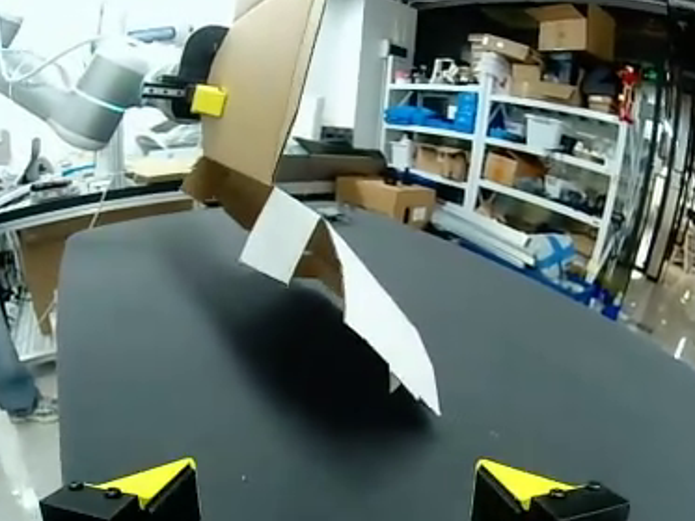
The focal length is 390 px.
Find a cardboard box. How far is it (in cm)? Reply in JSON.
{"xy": [403, 203], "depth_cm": 217.4}
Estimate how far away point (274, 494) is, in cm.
22.6
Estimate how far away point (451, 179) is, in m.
3.049
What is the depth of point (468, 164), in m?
2.949
